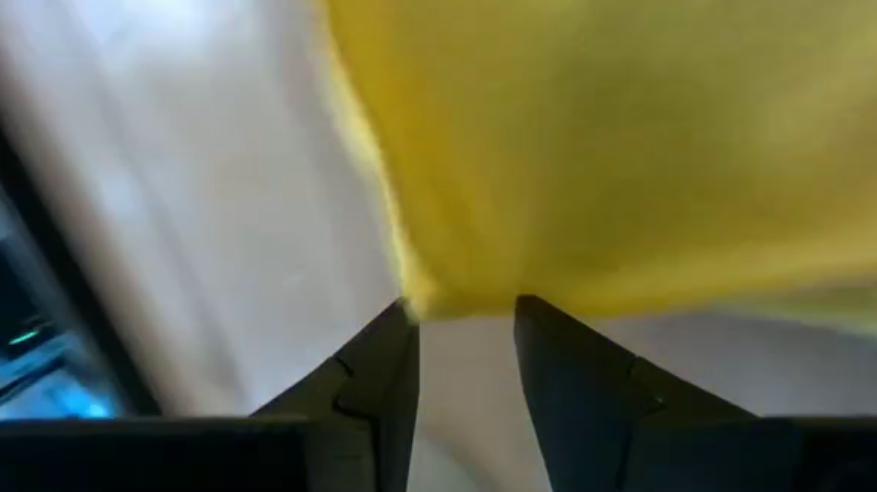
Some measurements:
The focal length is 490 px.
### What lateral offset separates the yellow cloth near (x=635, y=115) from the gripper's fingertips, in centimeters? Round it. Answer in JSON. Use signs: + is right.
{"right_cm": 3}

